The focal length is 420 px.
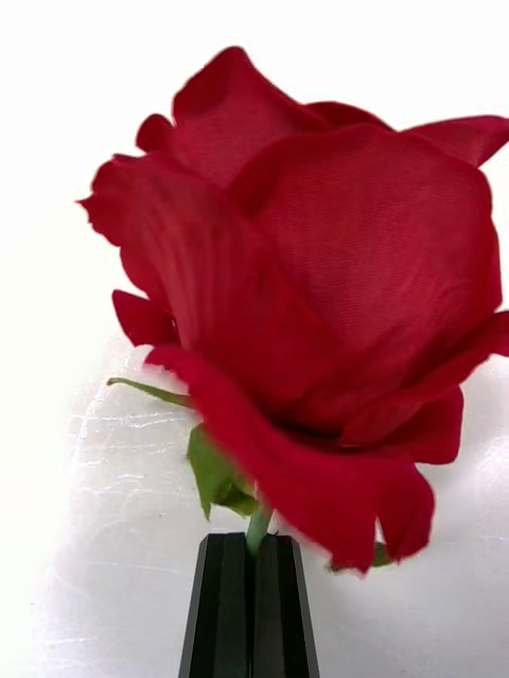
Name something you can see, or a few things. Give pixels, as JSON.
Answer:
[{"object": "bloom", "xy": [318, 286]}]

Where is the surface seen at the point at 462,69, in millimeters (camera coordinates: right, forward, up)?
(75, 146, 96)

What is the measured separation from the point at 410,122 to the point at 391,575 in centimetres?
14.2

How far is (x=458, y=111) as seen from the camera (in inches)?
5.60

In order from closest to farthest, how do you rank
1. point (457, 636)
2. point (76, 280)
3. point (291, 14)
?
point (457, 636)
point (76, 280)
point (291, 14)

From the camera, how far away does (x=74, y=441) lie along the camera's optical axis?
119mm

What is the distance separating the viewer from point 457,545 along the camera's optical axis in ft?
0.359

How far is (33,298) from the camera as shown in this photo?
5.10 inches

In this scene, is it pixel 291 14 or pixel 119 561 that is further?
pixel 291 14

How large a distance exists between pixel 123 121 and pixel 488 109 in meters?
0.127

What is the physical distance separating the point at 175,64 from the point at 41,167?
6.1 cm

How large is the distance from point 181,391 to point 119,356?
22 mm

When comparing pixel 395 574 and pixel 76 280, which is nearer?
pixel 395 574

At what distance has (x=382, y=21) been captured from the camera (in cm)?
15.2

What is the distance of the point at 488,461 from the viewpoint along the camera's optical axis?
0.114 meters

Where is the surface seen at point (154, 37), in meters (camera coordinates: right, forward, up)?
(-0.037, 0.153, 0.113)

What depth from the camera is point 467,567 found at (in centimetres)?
10.8

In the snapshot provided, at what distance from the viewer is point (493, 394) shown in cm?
11.9
